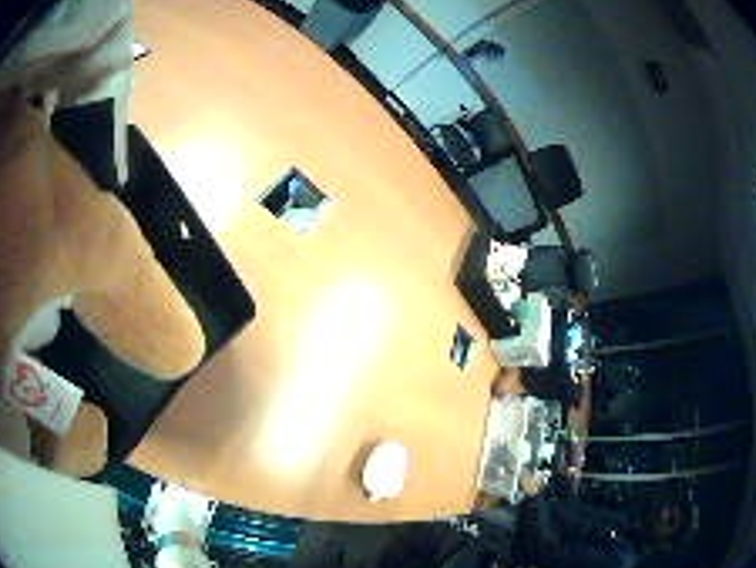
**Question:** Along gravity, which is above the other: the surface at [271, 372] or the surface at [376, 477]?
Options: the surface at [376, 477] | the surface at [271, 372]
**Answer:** the surface at [376, 477]

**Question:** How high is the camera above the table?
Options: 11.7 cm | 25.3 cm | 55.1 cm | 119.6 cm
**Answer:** 55.1 cm

